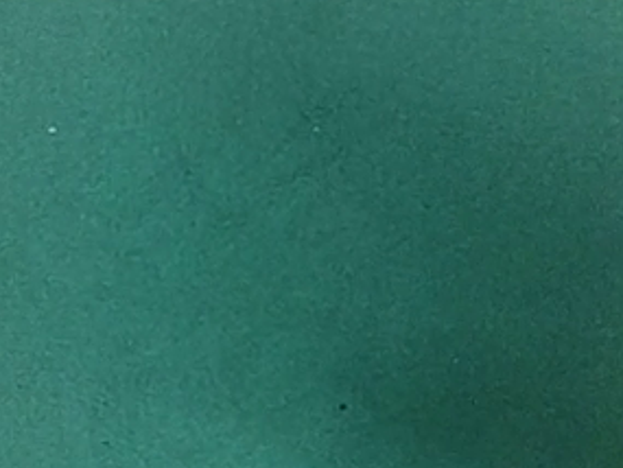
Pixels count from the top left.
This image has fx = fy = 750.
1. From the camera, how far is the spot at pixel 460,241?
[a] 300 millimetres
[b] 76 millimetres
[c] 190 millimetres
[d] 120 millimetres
[d]
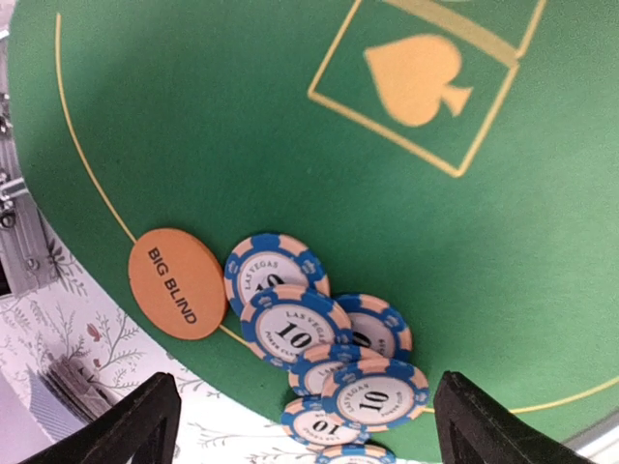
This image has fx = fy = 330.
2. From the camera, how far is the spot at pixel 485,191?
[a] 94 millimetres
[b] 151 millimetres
[a]
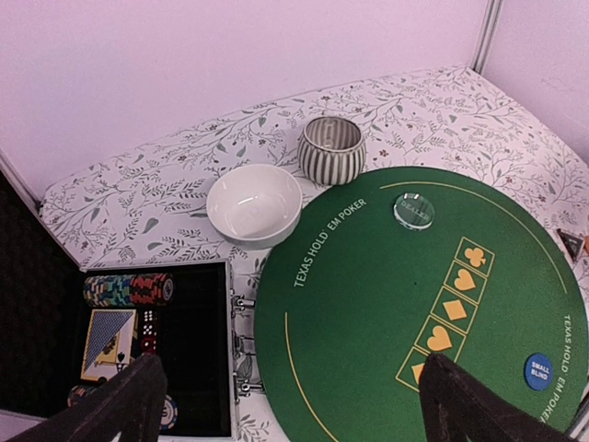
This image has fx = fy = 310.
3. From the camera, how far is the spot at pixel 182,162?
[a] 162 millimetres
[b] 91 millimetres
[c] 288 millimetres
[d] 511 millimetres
[d]
